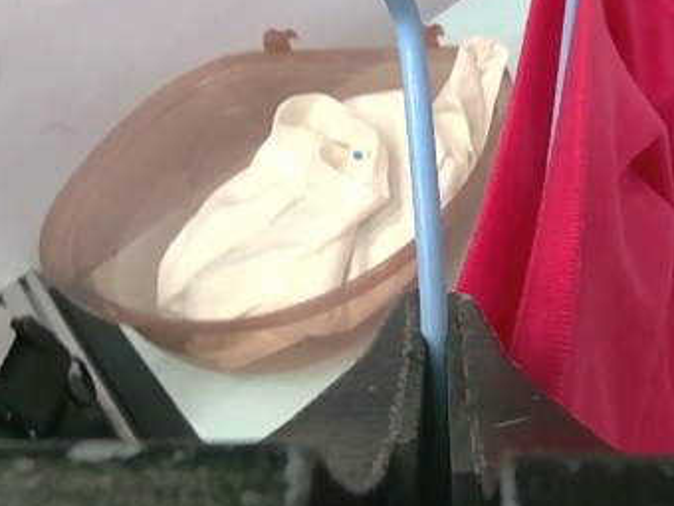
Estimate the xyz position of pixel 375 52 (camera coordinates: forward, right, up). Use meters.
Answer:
(0.742, 0.038, 0.193)

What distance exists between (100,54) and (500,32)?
44.2 centimetres

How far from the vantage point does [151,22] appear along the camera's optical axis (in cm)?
85.9

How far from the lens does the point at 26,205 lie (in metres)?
0.875

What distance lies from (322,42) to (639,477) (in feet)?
3.227

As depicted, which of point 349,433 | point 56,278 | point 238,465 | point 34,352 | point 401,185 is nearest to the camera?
point 238,465

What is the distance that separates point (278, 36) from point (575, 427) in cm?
76.9

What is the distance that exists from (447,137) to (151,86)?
386mm

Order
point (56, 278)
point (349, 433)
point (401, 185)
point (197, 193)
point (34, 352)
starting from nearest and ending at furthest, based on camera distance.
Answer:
point (349, 433) → point (34, 352) → point (401, 185) → point (56, 278) → point (197, 193)

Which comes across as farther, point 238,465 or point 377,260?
point 377,260

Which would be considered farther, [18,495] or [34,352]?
[34,352]

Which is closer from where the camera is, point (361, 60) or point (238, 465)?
point (238, 465)

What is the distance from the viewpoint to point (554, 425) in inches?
3.24

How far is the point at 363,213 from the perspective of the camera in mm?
632

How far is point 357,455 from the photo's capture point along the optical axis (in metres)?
0.074

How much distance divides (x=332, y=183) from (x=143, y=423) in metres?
0.256

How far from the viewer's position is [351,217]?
631 millimetres

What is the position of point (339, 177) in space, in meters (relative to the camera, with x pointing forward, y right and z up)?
(0.655, 0.004, 0.063)

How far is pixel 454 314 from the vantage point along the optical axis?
0.417 feet

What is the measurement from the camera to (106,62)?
2.797ft

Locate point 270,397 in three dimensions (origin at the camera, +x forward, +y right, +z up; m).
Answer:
(0.643, -0.051, -0.116)

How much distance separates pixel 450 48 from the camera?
0.674 meters

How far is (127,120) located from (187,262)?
0.197 metres
